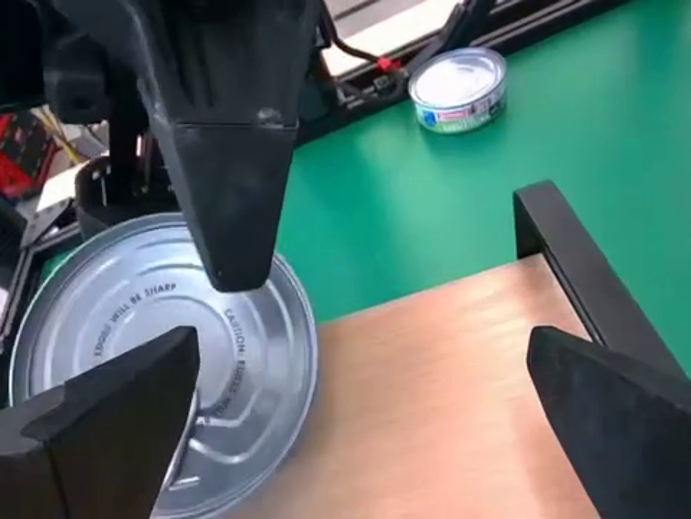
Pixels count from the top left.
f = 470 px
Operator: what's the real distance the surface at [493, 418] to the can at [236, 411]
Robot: ~0.075 m
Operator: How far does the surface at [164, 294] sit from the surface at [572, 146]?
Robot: ~0.346 m
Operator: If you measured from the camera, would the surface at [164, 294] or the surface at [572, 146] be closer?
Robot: the surface at [164, 294]
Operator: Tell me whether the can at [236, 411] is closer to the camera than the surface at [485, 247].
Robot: yes
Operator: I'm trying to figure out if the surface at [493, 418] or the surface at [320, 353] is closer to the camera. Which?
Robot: the surface at [493, 418]
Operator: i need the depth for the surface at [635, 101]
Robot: ~0.383 m
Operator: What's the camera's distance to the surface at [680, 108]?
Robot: ~0.364 m
